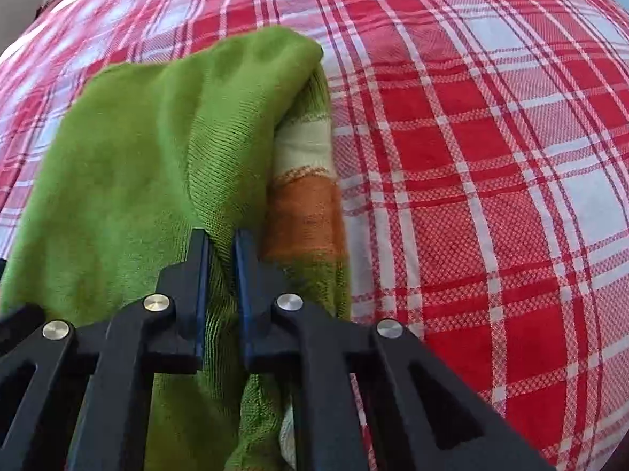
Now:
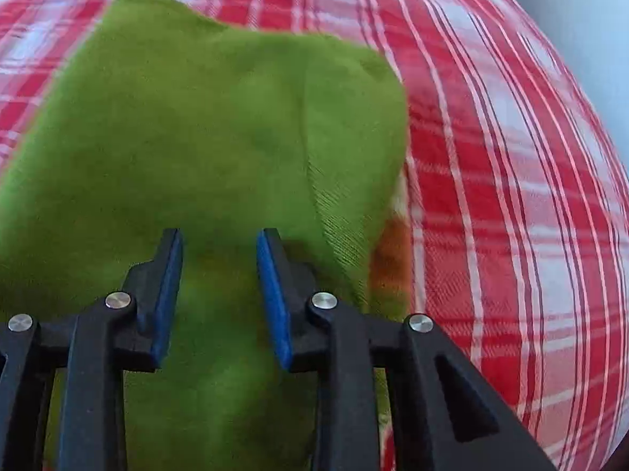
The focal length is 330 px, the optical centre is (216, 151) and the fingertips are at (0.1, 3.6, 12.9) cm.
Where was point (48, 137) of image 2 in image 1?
[47, 208]
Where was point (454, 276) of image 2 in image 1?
[454, 232]
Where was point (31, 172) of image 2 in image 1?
[38, 237]
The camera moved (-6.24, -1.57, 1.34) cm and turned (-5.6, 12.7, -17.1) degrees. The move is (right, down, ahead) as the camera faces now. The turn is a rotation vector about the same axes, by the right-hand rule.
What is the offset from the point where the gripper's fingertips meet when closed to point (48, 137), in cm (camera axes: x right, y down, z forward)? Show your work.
In image 1: (47, 208)
Lens distortion: too large to triangulate
Depth by eye ≈ 14.9 cm
Right of the camera ≈ -8.3 cm
Down from the camera ≈ -0.7 cm
From the fingertips = (right, down, depth) - fingertips = (-8.3, -0.7, 14.9) - (0.1, 3.6, 12.9) = (-8.4, -4.3, 2.0) cm
Between the fingers? no
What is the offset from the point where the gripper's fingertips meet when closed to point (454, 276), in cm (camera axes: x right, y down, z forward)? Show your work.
In image 1: (454, 232)
Lens distortion: too large to triangulate
Depth by eye ≈ 13.8 cm
Right of the camera ≈ 13.3 cm
Down from the camera ≈ 6.9 cm
From the fingertips = (right, down, depth) - fingertips = (13.3, 6.9, 13.8) - (0.1, 3.6, 12.9) = (13.2, 3.3, 0.9) cm
Between the fingers? no
